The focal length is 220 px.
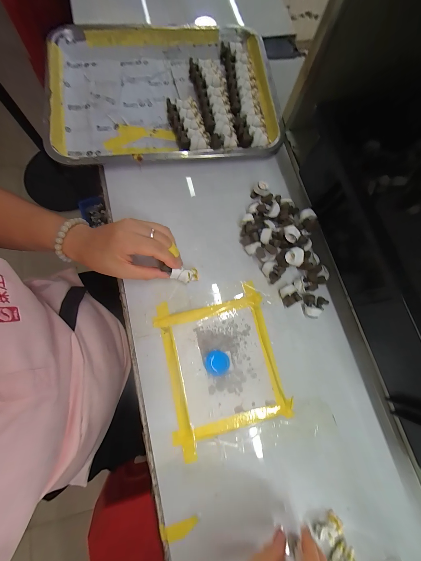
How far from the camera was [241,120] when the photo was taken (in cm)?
34.2

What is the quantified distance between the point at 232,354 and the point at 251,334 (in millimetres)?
36

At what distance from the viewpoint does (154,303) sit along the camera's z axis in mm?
291

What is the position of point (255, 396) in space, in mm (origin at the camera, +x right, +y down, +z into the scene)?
(55, 143, 273)

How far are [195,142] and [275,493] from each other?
466 mm

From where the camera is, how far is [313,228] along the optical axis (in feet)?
0.953

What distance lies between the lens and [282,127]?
0.350 metres

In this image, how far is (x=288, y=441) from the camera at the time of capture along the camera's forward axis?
10.50 inches

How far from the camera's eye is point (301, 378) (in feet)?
0.928

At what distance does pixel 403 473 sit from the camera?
0.267 metres

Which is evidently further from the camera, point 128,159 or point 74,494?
point 74,494

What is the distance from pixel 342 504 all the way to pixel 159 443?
224mm

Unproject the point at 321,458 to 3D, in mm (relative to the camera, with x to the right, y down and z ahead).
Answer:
(132, 213, 265)

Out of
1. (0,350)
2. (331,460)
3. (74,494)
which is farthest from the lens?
(74,494)

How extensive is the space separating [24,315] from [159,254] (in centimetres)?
14.8

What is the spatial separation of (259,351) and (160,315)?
13.7 centimetres

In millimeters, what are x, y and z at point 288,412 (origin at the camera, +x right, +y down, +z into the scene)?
(96, 162, 272)

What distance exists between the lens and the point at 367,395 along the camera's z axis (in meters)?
0.278

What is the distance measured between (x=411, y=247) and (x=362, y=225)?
0.081 metres

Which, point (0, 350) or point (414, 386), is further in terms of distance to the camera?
point (414, 386)

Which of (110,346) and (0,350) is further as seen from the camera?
(110,346)

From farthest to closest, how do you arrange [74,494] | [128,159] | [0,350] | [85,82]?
1. [74,494]
2. [85,82]
3. [128,159]
4. [0,350]

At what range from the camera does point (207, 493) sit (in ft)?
0.818
